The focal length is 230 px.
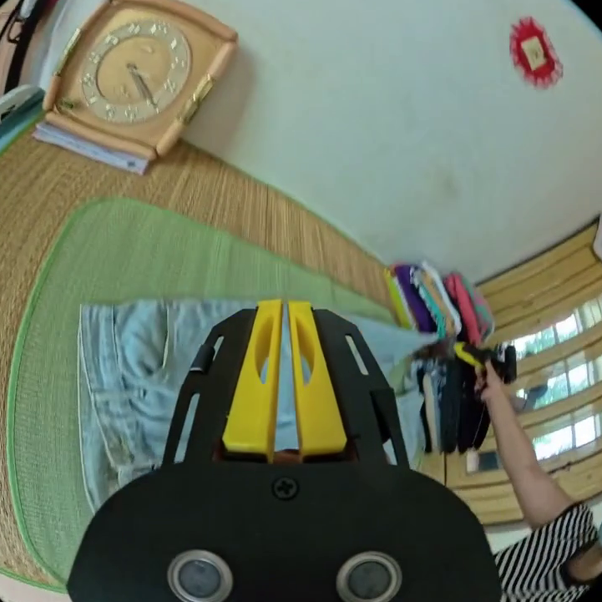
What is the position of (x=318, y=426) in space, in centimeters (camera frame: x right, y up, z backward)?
(0.6, -3.8, -6.5)

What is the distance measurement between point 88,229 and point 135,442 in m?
0.426

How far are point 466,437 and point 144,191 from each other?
5.092ft

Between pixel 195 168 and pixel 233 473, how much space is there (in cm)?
80.2

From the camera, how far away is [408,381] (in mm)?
1081

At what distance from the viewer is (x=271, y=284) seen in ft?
2.196

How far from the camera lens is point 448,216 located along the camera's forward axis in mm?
1059

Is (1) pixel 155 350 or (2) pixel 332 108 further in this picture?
(2) pixel 332 108

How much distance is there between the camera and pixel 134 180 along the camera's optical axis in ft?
1.525

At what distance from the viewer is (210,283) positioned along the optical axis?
1.728ft

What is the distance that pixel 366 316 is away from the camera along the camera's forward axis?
1010 millimetres

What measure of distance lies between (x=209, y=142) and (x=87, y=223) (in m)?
0.499

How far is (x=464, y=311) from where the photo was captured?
1.334 meters

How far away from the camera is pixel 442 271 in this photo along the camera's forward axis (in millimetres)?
1539

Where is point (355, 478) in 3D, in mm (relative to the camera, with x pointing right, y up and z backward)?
(14, -44, -48)

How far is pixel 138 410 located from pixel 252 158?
82.3 cm

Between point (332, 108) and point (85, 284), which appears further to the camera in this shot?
point (332, 108)

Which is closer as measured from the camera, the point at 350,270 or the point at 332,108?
the point at 332,108

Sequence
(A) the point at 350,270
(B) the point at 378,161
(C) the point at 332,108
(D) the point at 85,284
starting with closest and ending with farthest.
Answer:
(D) the point at 85,284, (C) the point at 332,108, (B) the point at 378,161, (A) the point at 350,270

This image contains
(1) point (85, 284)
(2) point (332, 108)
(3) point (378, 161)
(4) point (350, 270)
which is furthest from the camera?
(4) point (350, 270)

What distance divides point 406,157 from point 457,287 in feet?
3.270

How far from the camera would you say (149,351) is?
0.358m

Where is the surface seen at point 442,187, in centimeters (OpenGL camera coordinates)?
(63.6, 51.1, -88.8)
